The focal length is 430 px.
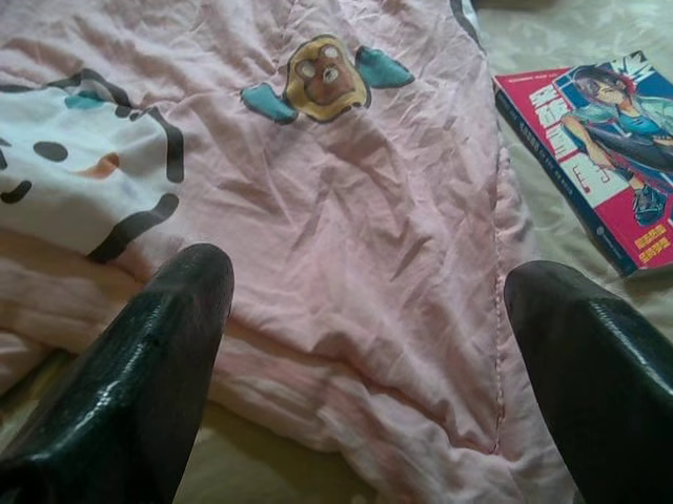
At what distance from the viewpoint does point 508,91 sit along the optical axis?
1.224 feet

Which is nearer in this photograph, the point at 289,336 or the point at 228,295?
the point at 228,295

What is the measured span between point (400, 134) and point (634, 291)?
0.619 ft

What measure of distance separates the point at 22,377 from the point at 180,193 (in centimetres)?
13.0

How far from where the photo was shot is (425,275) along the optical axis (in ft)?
0.817

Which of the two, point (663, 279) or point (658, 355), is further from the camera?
point (663, 279)

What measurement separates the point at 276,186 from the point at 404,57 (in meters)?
0.167

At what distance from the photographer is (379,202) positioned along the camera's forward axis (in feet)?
0.920

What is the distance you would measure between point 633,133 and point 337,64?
0.249m

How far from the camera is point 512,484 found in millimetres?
203

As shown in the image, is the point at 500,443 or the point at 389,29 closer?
the point at 500,443

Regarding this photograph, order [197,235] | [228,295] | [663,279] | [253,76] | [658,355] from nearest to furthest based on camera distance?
[658,355], [228,295], [197,235], [663,279], [253,76]

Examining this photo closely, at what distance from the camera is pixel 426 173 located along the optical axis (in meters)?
0.286

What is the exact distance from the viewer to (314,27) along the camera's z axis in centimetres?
34.6

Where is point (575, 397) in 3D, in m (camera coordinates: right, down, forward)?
(0.042, 0.025, 0.074)

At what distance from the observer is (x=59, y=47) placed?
1.095 ft

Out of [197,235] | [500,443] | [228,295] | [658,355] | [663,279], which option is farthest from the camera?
[663,279]

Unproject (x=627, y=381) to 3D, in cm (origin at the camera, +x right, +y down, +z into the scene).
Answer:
(4.3, 1.9, 6.2)

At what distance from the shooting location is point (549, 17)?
1.531ft

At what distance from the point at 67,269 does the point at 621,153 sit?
1.288ft

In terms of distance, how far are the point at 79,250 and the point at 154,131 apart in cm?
9.4

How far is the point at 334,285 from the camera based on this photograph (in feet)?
0.800

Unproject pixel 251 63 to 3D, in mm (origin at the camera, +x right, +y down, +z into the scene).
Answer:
(-68, -151, 335)
